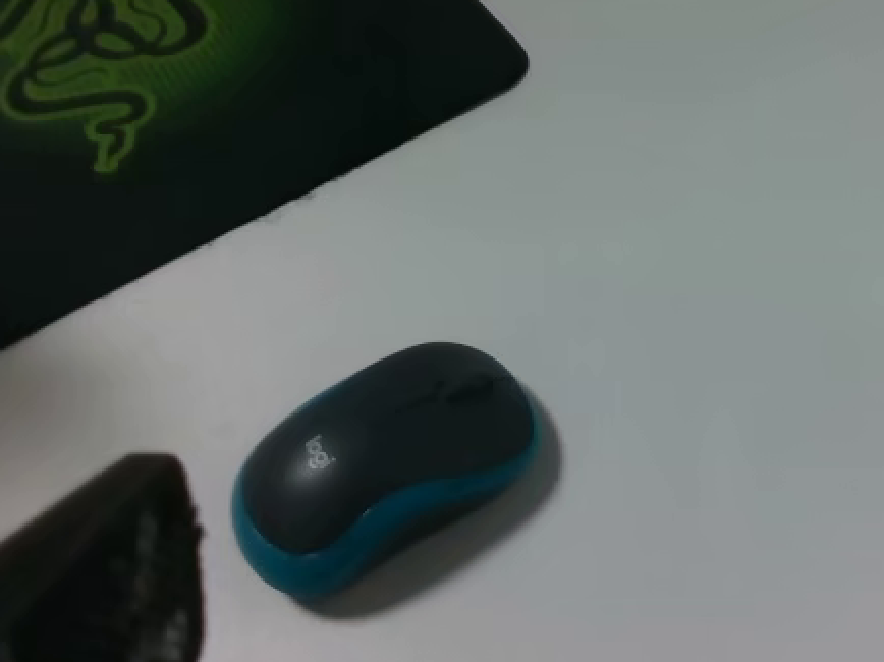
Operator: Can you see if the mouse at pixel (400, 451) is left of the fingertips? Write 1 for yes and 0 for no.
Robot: 1
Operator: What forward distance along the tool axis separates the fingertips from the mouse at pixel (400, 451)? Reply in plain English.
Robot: The forward offset of the mouse at pixel (400, 451) from the gripper's fingertips along the gripper's pointing direction is 220 mm.
